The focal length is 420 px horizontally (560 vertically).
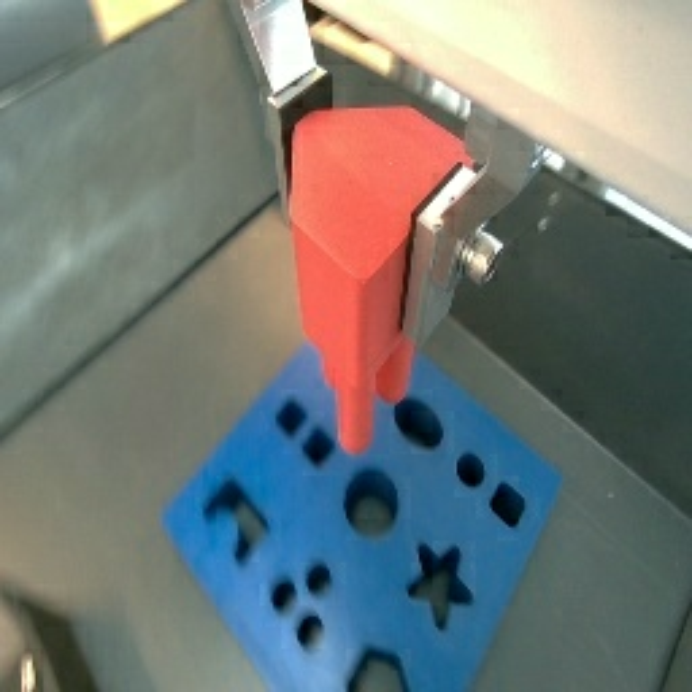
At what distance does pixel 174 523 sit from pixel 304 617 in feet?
0.38

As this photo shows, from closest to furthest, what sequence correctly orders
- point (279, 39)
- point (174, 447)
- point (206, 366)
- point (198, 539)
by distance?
point (279, 39) → point (198, 539) → point (174, 447) → point (206, 366)

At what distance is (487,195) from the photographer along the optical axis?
0.10 metres

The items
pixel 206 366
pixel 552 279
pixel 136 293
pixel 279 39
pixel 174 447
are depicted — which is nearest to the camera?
pixel 279 39

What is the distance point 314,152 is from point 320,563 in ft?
0.81

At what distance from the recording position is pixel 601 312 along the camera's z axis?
35.0 cm

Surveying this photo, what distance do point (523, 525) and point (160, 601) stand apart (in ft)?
0.97

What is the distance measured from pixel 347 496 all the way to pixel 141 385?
24.8 cm

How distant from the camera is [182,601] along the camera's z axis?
35.0 centimetres

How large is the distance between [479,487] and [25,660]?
14.43 inches

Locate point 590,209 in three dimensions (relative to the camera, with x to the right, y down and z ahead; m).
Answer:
(0.198, -0.080, 0.328)

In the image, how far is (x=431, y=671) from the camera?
0.903ft

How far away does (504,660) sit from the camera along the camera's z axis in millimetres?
318

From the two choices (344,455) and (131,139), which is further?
(131,139)

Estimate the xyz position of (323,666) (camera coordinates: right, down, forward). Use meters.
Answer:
(-0.010, 0.161, 0.280)

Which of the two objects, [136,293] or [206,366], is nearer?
[206,366]

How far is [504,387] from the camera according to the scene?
1.391 ft

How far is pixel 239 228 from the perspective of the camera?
54.8 cm

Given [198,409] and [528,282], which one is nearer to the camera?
[528,282]

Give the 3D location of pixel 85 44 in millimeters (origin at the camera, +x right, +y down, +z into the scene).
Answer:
(-301, -269, 496)

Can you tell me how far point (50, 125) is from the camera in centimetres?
45.7

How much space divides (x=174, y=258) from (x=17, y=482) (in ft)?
0.78

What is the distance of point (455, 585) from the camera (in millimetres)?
312
